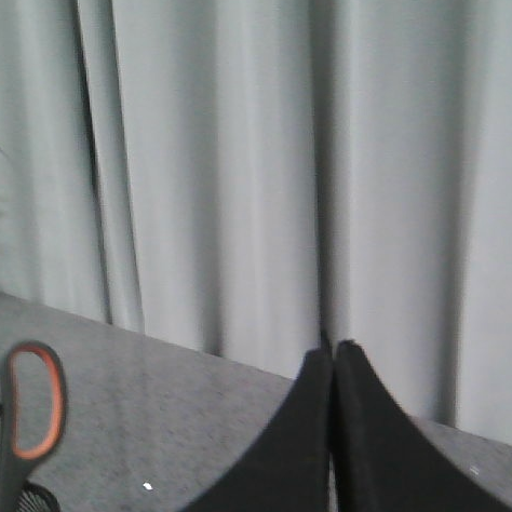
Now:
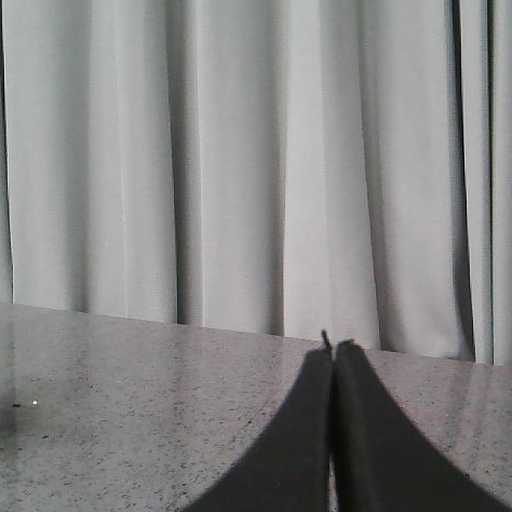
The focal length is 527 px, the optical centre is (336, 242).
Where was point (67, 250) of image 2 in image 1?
[195, 279]
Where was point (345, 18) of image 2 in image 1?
out of view
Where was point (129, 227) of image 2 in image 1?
[260, 264]
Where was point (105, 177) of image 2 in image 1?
[232, 194]
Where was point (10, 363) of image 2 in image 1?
[121, 466]
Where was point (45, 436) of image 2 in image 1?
out of view
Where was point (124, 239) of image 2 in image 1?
[255, 278]
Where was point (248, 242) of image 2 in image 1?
[412, 296]
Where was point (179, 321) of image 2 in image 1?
hidden
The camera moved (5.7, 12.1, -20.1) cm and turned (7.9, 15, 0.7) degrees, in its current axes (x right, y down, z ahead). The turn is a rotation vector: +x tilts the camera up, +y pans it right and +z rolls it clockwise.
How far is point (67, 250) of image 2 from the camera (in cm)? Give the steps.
In image 1: (195, 279)
Lens distortion: small
With the camera's turn undone = (195, 279) rotated by (-7.9, -15, -0.7) degrees = (28, 365)
Shift in y = 365 − 250 = 115 px
Pixels from centre = 365 − 242 = 123 px
Depth = (focal length × move down − pixels from centre × move ahead) / shift = (527 × 12.1 − 123 × (-20.1)) / 115 = (6376.7 − (-2472.3)) / 115 = 8849 / 115 = 76.9 cm
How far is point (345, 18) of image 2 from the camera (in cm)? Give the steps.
In image 1: out of view, so can't triangulate
Depth ≈ 63.4 cm
